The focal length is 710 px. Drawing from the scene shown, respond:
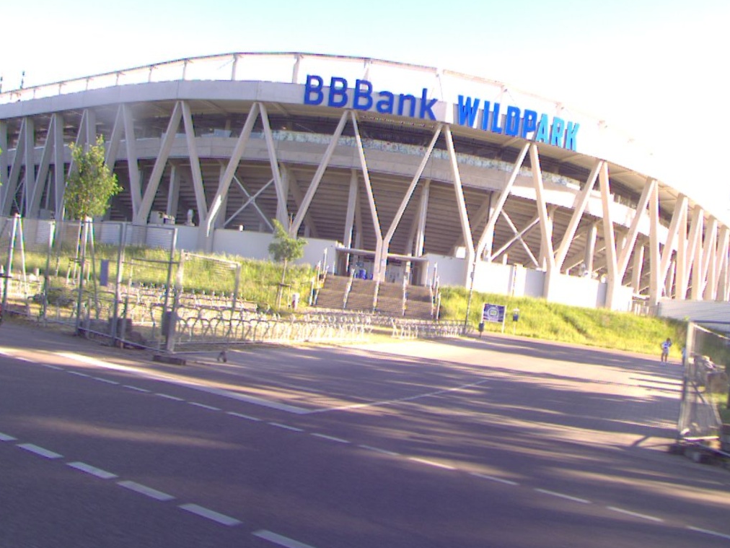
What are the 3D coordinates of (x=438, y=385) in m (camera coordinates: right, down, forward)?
(1.83, 2.64, 17.40)

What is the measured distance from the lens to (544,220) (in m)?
78.4

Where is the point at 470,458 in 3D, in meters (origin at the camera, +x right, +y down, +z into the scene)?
(1.20, 2.00, 7.88)

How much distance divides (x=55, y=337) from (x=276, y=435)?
11572 millimetres

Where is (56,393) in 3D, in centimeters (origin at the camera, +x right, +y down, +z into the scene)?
(-370, 141, 890)

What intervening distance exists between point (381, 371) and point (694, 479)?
1125 centimetres

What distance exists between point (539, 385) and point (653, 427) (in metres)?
6.60

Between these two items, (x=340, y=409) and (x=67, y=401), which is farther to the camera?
(x=340, y=409)

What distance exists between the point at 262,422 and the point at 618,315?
231 feet

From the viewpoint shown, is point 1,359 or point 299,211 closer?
point 1,359

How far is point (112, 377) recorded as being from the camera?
440 inches

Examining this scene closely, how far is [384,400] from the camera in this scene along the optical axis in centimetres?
1316

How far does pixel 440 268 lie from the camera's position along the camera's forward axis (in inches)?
3024

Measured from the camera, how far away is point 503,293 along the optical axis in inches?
2895

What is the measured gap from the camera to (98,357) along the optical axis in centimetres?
1420

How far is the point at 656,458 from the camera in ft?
32.8

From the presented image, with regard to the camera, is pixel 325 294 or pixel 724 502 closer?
pixel 724 502

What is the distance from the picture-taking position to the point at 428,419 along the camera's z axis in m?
11.0

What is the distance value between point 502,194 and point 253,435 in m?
72.4

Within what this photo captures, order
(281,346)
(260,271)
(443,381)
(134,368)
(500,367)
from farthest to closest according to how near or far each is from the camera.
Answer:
(260,271) → (500,367) → (281,346) → (443,381) → (134,368)

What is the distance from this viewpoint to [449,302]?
68.5 metres

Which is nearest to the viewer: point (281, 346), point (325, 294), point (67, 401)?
point (67, 401)

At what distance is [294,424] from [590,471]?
3.59m
